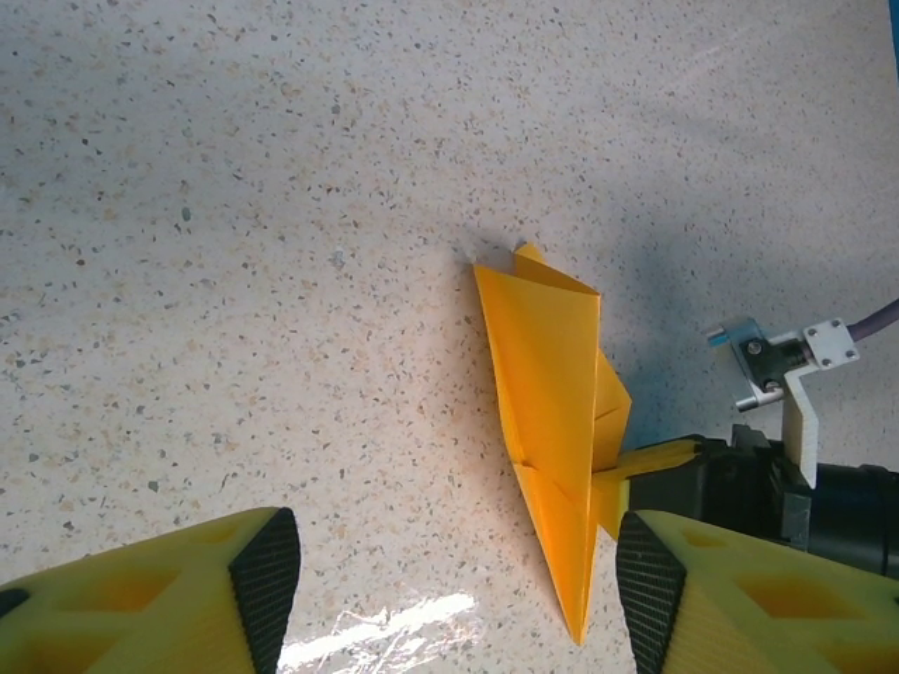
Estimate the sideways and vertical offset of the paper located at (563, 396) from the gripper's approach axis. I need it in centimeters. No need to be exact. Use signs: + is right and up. 5, -7
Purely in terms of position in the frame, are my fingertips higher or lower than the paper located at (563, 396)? lower
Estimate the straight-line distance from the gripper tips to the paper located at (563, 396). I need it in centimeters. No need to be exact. 16
